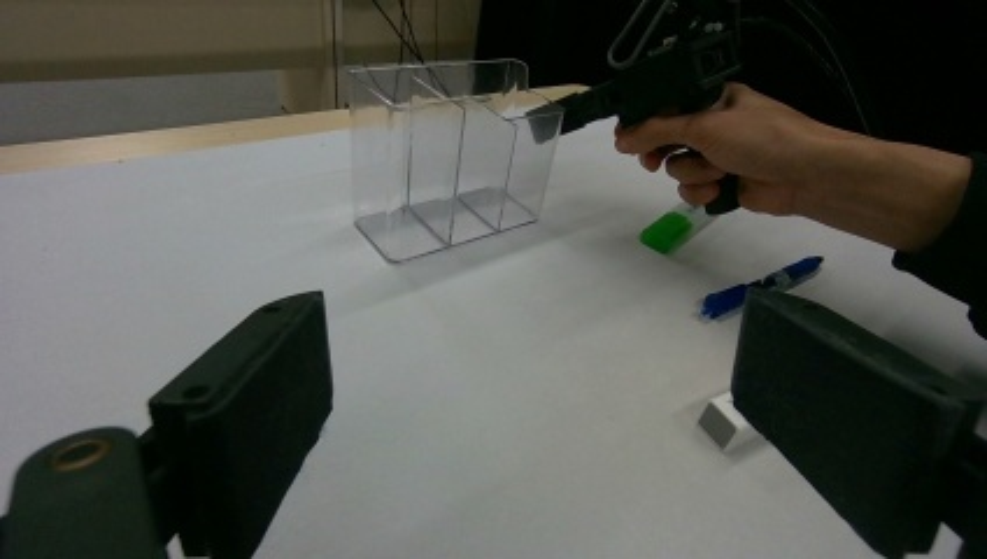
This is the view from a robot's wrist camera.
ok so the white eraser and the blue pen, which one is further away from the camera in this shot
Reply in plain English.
From the camera's viewpoint, the farther of the white eraser and the blue pen is the blue pen.
